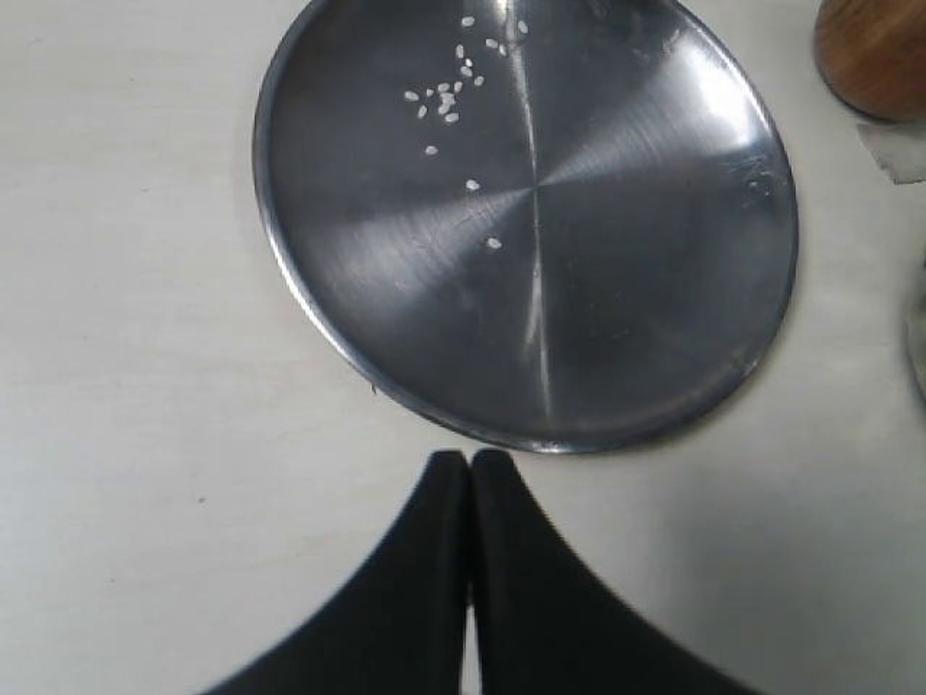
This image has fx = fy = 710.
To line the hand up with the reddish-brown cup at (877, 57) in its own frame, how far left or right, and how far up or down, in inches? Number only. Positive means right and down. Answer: [+6.4, -2.7]
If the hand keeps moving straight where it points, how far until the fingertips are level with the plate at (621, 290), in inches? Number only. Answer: 5.7
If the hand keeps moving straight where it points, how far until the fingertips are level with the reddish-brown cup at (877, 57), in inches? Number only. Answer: 7.9
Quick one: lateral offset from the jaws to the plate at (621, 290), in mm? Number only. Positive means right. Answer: +57
